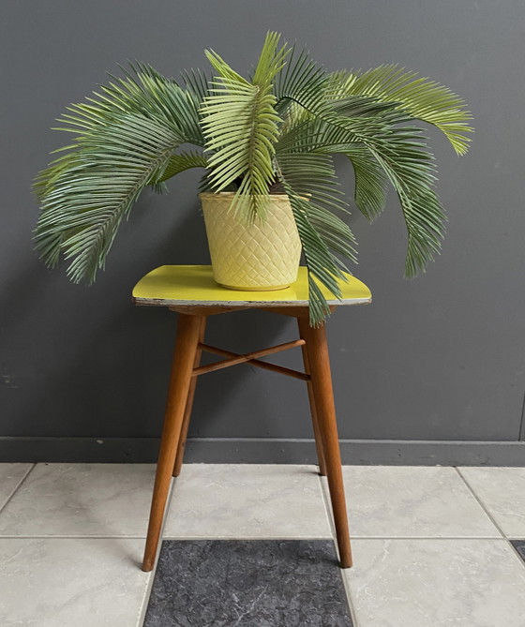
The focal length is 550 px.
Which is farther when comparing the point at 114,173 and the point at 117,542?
the point at 117,542

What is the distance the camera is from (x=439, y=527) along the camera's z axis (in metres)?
1.23

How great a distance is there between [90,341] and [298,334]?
1.81 feet

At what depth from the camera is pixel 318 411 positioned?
3.57ft

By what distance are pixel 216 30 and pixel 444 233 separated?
0.75 meters

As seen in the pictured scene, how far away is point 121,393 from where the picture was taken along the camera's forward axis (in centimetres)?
148

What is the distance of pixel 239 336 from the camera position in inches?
57.2

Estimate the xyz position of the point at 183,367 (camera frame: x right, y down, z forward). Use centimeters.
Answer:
(-15, 11, 106)

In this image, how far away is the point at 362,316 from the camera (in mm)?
1451

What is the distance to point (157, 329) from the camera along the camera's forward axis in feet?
4.75

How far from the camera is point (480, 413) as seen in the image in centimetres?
150

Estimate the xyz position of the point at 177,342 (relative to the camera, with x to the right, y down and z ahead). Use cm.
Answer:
(-17, 6, 108)

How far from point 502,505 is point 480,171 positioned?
0.82 metres

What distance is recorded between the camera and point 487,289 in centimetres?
144

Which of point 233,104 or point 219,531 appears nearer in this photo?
point 233,104

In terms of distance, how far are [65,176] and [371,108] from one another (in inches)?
20.6

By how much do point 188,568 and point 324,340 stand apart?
0.53 m

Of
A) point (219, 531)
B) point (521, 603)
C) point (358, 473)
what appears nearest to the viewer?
point (521, 603)

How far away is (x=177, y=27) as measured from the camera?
1.29 meters

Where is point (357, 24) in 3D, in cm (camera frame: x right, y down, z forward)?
(23, -68, 130)

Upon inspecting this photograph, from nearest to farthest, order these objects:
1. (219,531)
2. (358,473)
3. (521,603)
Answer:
(521,603), (219,531), (358,473)

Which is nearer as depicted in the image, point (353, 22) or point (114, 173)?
point (114, 173)

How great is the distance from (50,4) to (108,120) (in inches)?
22.1
